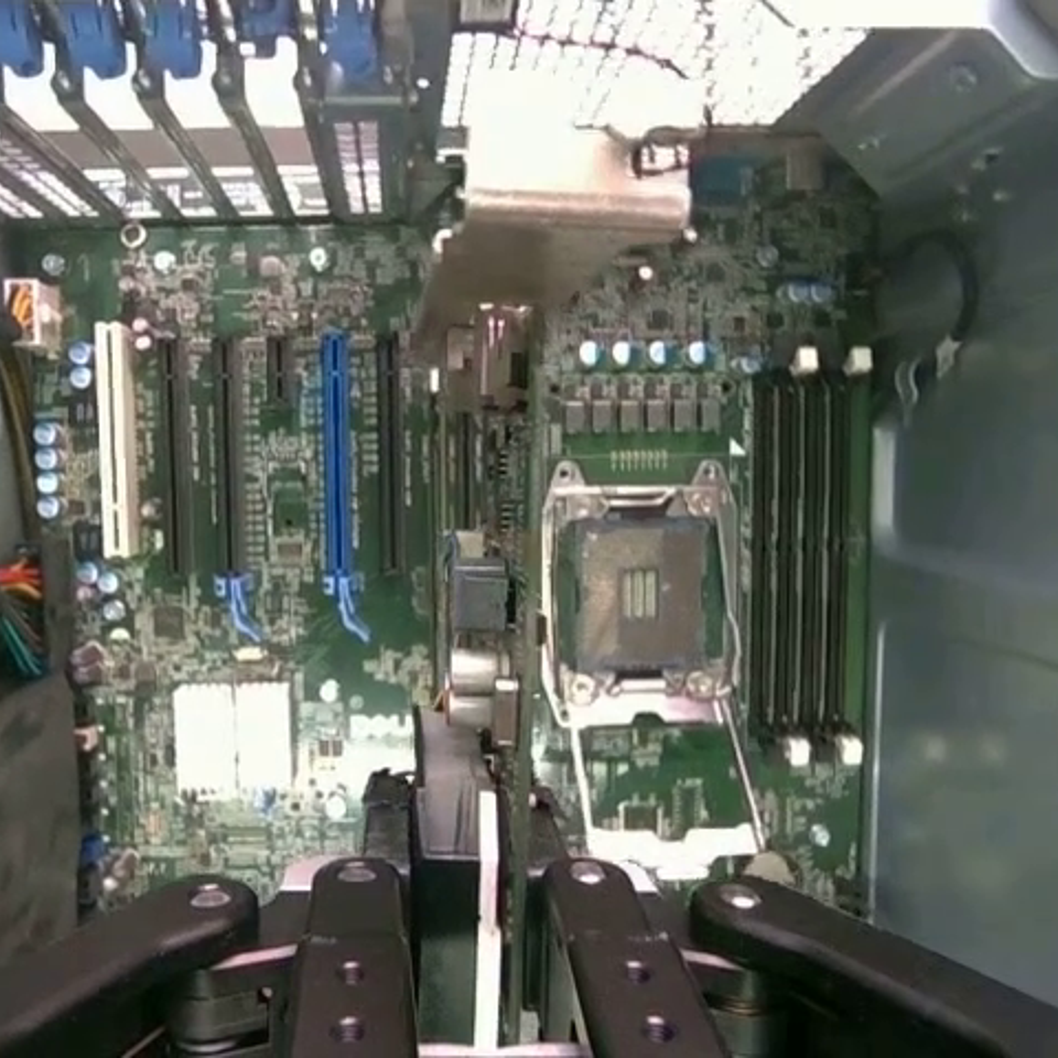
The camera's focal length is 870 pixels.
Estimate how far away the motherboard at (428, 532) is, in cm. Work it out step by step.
Actual size ≈ 31.5 cm
Opposite edges: (51, 532), (865, 532)
Size in the image = 865 - 51 = 814 px
Depth = focal length · actual size / size in the image = 870 · 31.5 / 814 = 33.7 cm
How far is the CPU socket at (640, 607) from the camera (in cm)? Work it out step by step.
Actual size ≈ 8.7 cm
Opposite edges: (640, 486), (640, 713)
Size in the image = 713 - 486 = 227 px
Depth = focal length · actual size / size in the image = 870 · 8.7 / 227 = 33.3 cm
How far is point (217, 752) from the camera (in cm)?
33.3
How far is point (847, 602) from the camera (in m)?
0.336
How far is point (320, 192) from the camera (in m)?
0.293
